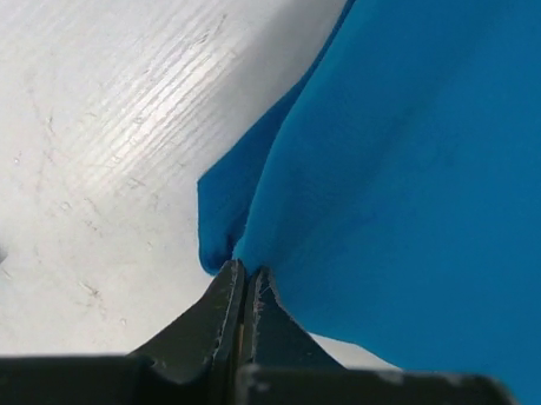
point column 486, row 227 distance from lens: 8 inches.
line length point column 454, row 84 to point column 117, row 170: 6 inches.
estimated depth of point column 377, row 347: 9 inches.
camera-nearest of point column 454, row 84 and point column 241, row 343: Point column 241, row 343.
nearest pick (point column 456, row 44, point column 117, row 170): Point column 456, row 44.
depth at point column 376, row 258: 8 inches.
